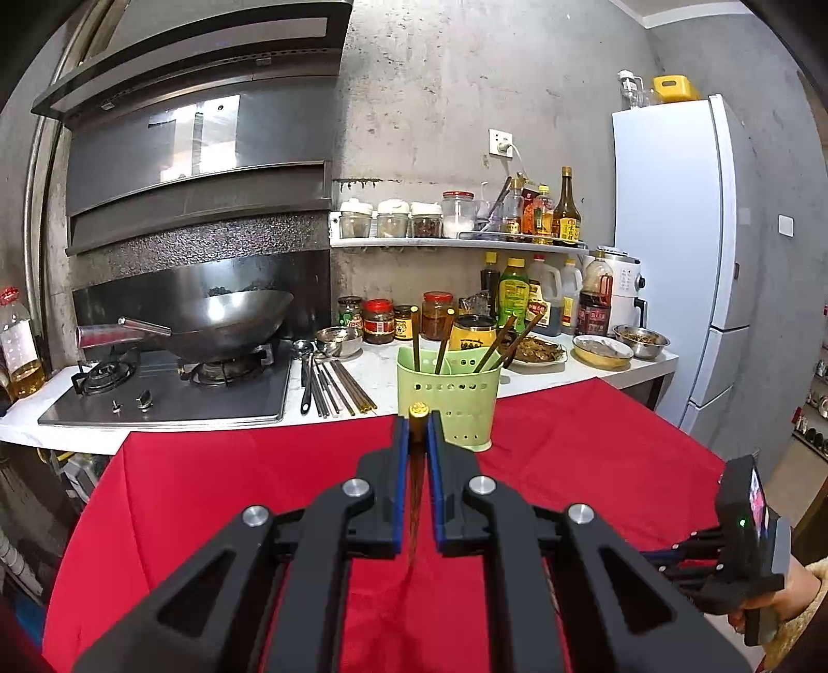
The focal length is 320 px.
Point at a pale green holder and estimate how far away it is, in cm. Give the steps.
Position in the image: (464, 396)
Opposite edges: (398, 398), (495, 400)
Size in the image = √((495 - 398)² + (400 - 398)²) = 97 px
Actual size ≈ 13.2 cm
Distance = focal length · actual size / size in the image = 320 · 13.2 / 97 = 43.5 cm
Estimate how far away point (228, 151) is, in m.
0.60
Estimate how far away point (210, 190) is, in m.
0.64
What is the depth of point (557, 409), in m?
0.55
